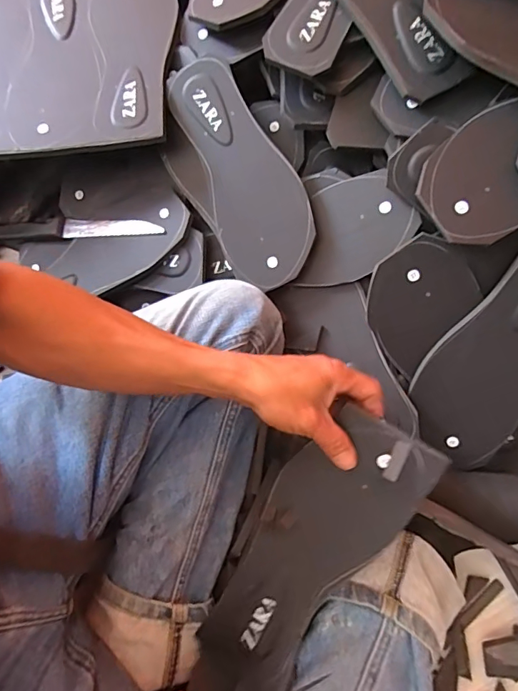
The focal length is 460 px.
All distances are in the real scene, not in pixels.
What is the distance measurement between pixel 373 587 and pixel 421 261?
0.968ft

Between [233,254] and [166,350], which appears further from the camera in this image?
[233,254]

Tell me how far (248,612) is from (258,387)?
0.680ft

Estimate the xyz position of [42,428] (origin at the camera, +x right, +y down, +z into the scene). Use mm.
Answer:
(-194, 73, 405)

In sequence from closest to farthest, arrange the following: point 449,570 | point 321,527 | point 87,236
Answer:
point 321,527
point 449,570
point 87,236

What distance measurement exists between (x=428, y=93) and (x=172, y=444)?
0.413 m

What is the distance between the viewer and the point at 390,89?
0.449 metres

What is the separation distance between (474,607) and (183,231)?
0.485m

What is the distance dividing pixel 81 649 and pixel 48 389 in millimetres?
216

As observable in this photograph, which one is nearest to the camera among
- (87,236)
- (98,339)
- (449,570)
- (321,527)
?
(98,339)

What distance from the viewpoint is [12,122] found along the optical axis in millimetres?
465

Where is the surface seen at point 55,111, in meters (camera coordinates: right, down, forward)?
(-0.218, -0.250, 0.467)

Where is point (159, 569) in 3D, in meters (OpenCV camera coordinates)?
(-0.093, 0.205, 0.428)

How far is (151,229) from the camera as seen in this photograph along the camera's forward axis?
50.4 cm

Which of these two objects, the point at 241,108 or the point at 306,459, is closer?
the point at 306,459

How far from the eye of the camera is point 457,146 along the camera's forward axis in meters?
0.400

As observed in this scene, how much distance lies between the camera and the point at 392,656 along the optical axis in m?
0.388

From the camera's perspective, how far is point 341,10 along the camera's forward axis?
1.422ft

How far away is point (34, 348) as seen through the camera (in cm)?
33.3

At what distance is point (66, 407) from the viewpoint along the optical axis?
41.1cm

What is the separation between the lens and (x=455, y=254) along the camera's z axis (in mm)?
422

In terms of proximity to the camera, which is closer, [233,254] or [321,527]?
[321,527]

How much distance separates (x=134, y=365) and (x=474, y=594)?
0.408 meters
